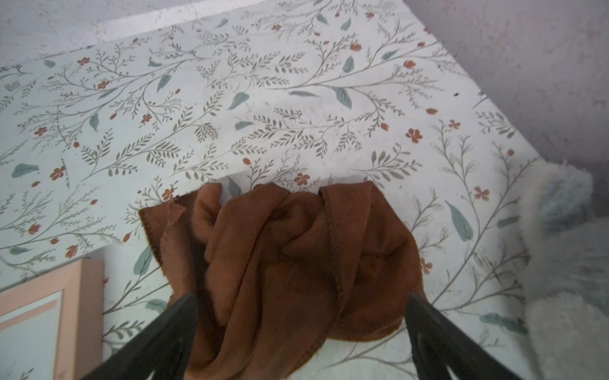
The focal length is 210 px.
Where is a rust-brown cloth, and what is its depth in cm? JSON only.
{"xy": [305, 271], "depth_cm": 15.5}
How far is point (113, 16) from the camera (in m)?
0.35
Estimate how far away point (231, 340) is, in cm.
13.6
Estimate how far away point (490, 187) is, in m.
0.20
